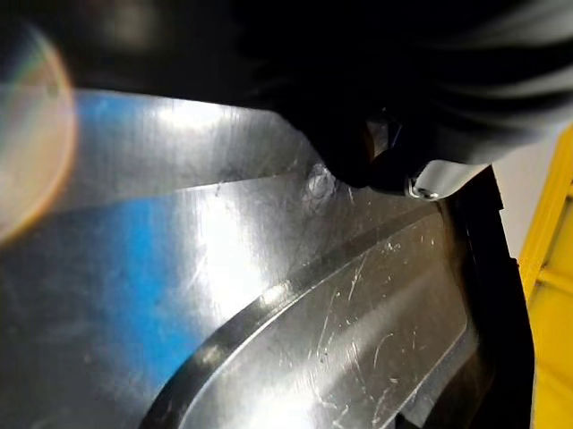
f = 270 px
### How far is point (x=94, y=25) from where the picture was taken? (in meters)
Point (x=94, y=25) sits about 0.047 m away.

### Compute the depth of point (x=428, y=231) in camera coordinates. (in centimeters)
Roughly 13.9 cm.

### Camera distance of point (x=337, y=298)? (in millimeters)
97 mm or so.

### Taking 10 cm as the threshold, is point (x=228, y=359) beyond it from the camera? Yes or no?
no

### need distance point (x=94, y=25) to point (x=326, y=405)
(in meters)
I'd say 0.114 m.

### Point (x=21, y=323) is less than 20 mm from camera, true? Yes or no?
no

